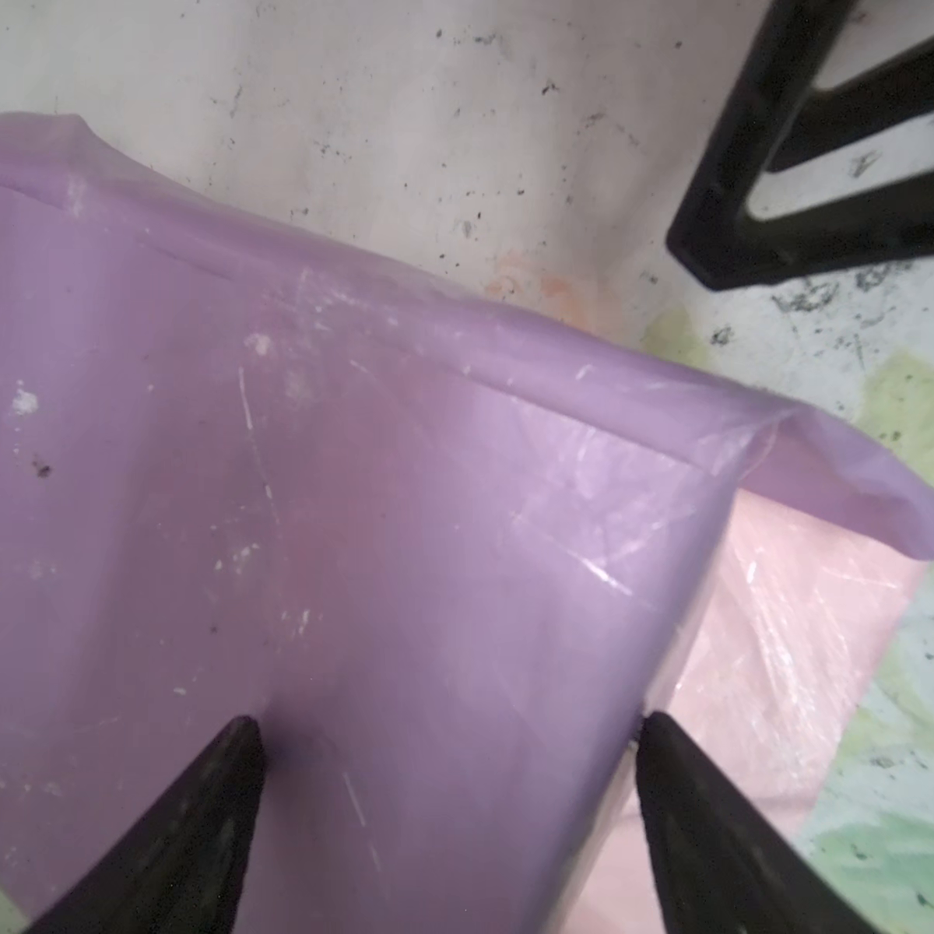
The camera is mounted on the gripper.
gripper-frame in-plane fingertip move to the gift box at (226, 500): left by 4 cm, then up by 3 cm
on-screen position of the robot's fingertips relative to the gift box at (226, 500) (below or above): below
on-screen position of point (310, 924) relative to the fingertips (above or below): below
